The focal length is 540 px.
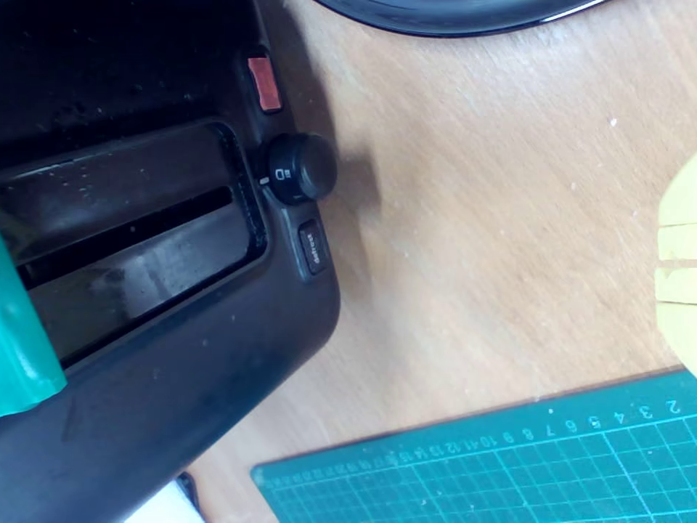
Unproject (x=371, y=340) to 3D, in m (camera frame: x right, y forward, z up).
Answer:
(0.016, 0.389, -0.057)

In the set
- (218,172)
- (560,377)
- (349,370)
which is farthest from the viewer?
(349,370)

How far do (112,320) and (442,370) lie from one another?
8.78 inches

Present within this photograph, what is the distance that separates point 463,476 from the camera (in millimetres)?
386

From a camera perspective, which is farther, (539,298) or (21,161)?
(539,298)

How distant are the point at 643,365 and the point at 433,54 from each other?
202 mm

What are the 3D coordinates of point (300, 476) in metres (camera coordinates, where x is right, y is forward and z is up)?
(-0.045, 0.494, -0.199)

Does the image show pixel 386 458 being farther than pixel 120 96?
Yes

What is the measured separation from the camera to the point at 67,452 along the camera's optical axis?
0.198m

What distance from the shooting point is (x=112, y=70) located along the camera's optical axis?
21.6 centimetres

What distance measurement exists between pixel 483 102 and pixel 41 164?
0.676ft

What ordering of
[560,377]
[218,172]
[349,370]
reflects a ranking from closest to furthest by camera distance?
1. [218,172]
2. [560,377]
3. [349,370]

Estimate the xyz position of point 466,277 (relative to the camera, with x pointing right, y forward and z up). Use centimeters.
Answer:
(7.2, 32.7, -1.0)

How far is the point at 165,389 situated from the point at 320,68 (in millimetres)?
205

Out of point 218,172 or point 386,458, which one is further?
point 386,458

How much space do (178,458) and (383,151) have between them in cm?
20.1

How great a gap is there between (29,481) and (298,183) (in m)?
0.168

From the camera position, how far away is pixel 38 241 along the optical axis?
0.629ft

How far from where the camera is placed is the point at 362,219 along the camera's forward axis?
0.352 meters

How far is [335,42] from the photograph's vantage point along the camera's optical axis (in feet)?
1.037

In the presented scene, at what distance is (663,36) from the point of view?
232 mm

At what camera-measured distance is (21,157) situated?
18.8 cm

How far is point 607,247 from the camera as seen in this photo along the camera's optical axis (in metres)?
0.276
